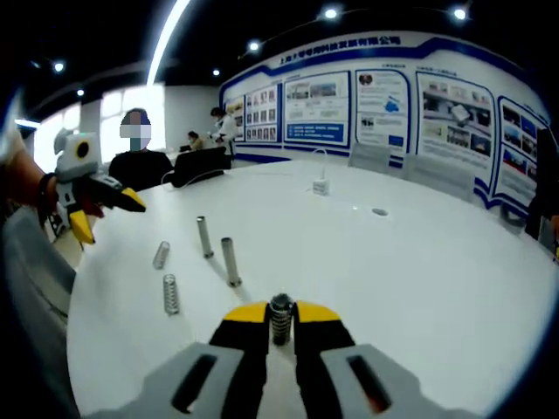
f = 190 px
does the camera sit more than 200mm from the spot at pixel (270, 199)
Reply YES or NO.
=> YES
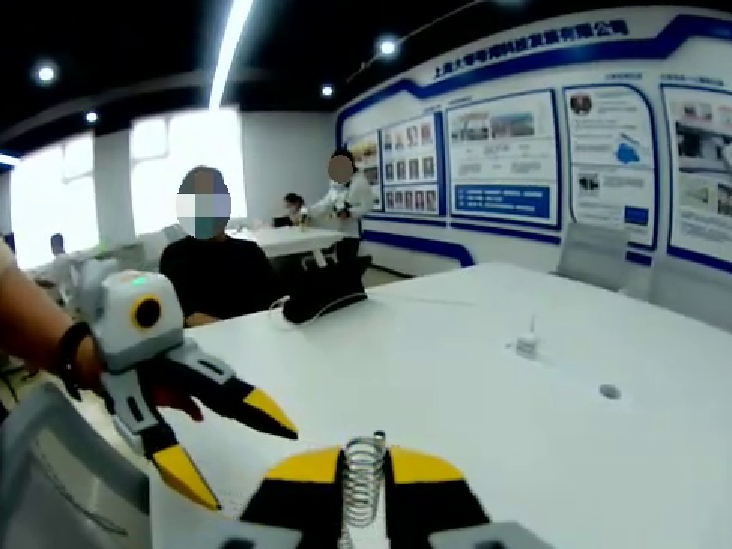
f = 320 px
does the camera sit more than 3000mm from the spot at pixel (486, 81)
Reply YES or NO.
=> NO
